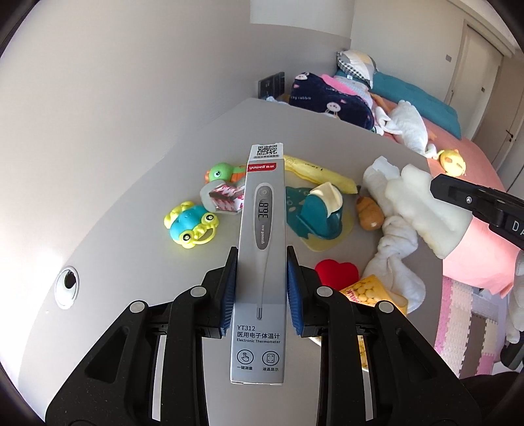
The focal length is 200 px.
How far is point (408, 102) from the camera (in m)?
0.98
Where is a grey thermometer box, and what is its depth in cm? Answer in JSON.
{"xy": [261, 298], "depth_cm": 9.5}
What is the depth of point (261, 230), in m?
0.11
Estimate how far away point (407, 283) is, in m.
0.16
